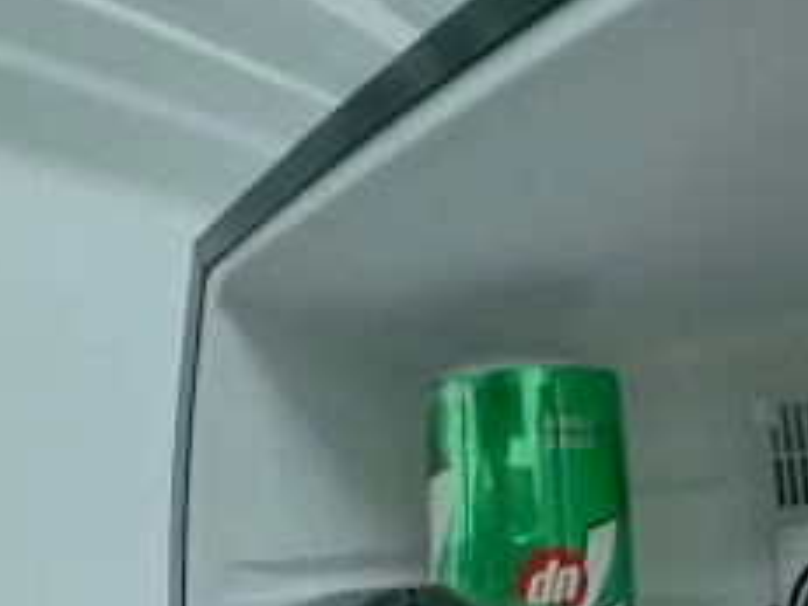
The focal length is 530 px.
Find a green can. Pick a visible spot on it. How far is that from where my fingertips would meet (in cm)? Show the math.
Where the fingertips would meet: pixel (386, 585), depth ≈ 10.7 cm
Green can: pixel (526, 446), depth ≈ 14.5 cm
Ahead = object depth - fingertip depth = 14.5 - 10.7 = 3.8 cm
Right of the fingertips ≈ 3.7 cm
Down from the fingertips ≈ -2.2 cm
Straight-line distance = √(ahead² + right² + down²) = √(3.8² + 3.7² + (-2.2)²) = 5.7 cm
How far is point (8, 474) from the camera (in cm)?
57.7
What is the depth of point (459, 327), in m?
0.217
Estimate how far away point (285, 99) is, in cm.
98.8
